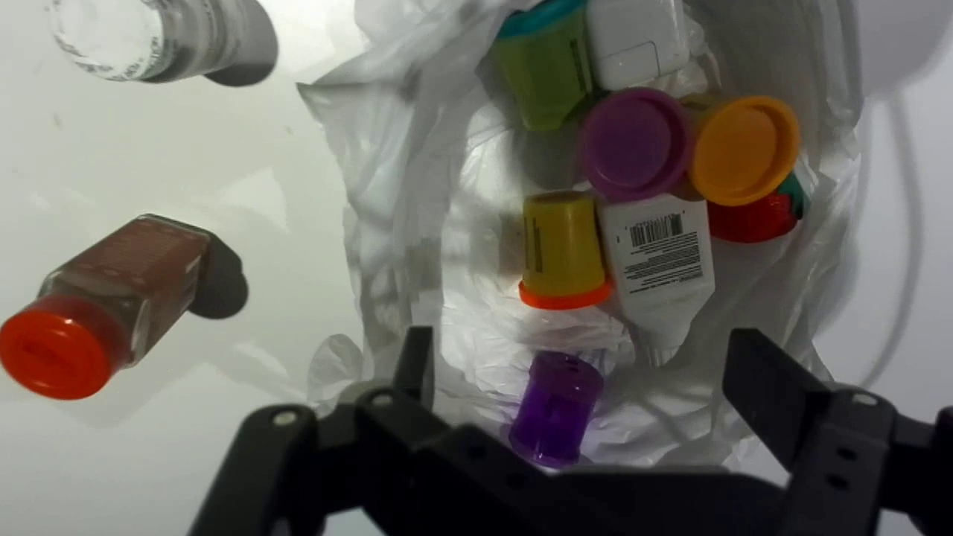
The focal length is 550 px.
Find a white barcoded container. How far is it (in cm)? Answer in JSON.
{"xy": [657, 237], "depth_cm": 28.8}
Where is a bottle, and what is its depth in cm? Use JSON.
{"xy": [117, 295], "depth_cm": 24.2}
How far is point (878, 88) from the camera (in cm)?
29.5
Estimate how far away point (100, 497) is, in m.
0.405
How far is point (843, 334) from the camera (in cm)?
36.4
